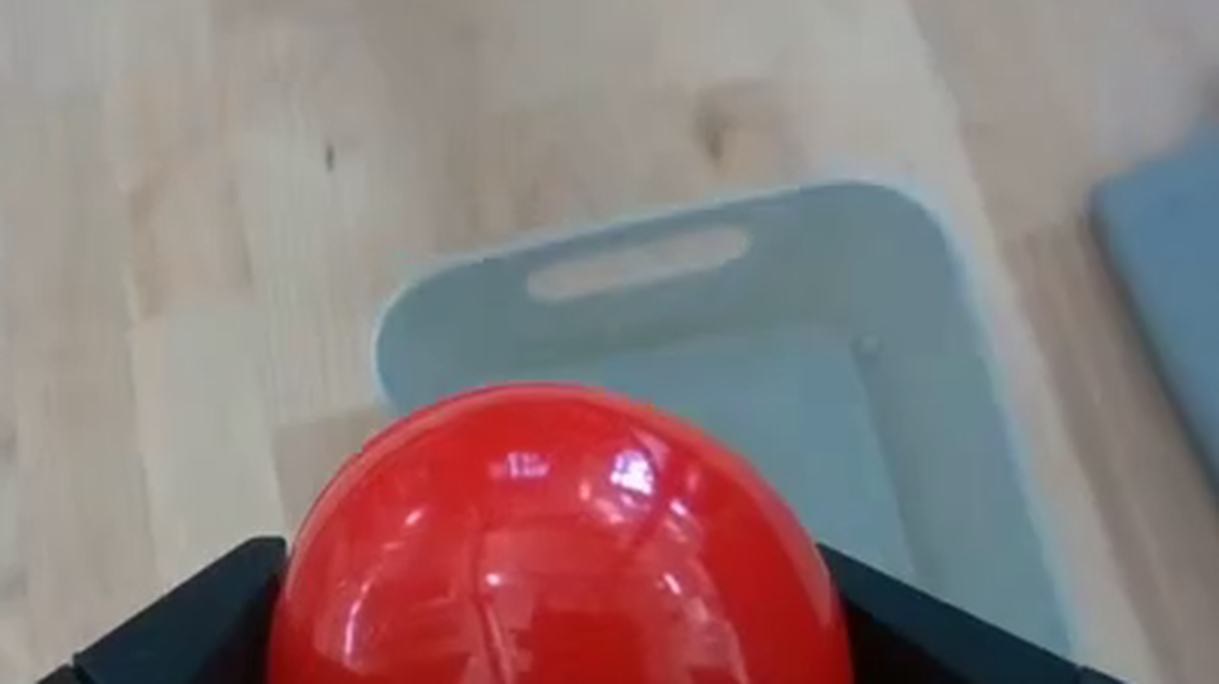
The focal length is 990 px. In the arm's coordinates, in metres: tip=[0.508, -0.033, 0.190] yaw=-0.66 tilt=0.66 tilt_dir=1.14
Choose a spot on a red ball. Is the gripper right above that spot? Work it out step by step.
Red ball: at (548, 667)
Going straight down, the gripper lands at: (558, 597)
Offset right in the image ≈ 0.002 m
Offset up in the image ≈ -0.010 m
Image right, in the arm's axes = (cos(yaw), sin(yaw)) = (cos(-0.66), sin(-0.66)) = (0.790, -0.613)
Image up, in the arm's axes = (-sin(yaw), cos(yaw)) = (0.613, 0.790)
Move = offset right × image right + offset up × image up = 0.002 × (0.790, -0.613) + (-0.010) × (0.613, 0.790) = (-0.005, -0.009) m
New position = tip + move = (0.508, -0.033) + (-0.005, -0.009) = (0.503, -0.042) m
Length of the move = √((-0.005)² + (-0.009)²) = 0.010 m
Lined up (within 0.02 m)? 0.010 < 0.02, so yes
